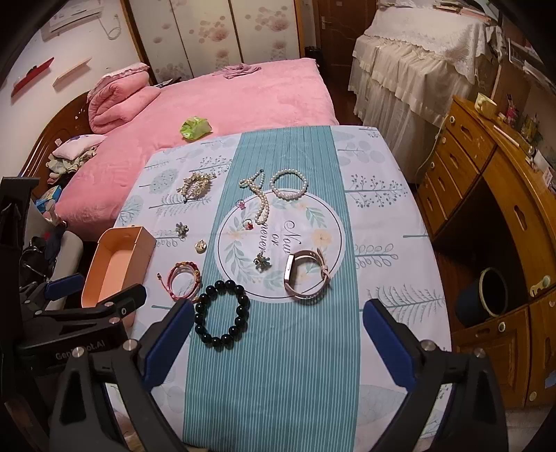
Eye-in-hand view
<question>Compute the depth of the point at (248, 292) in camera coordinates.
[A] 290 mm
[B] 623 mm</question>
<answer>[A] 290 mm</answer>
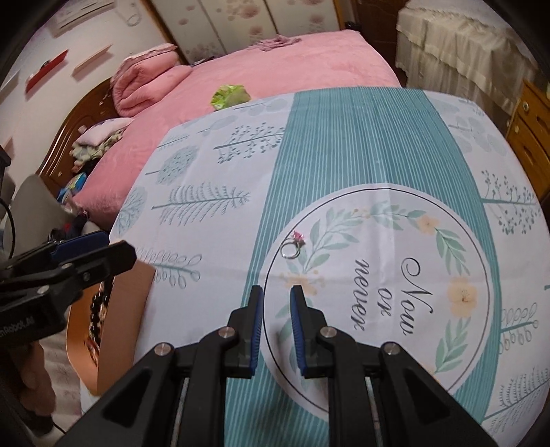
<question>Compute the depth of the point at (253, 61) in camera coordinates.
[A] 932 mm
[B] 291 mm
[C] 521 mm</question>
<answer>[A] 932 mm</answer>
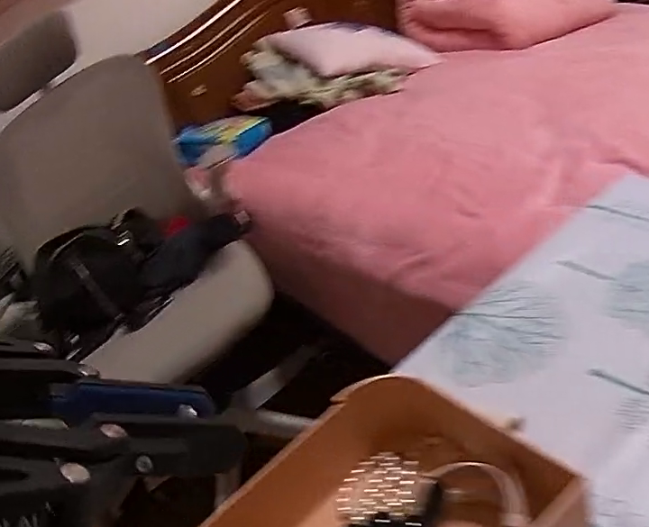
<question>Compute the depth of the point at (169, 90) in camera coordinates.
[A] 971 mm
[B] 1673 mm
[C] 327 mm
[D] 564 mm</question>
<answer>[B] 1673 mm</answer>
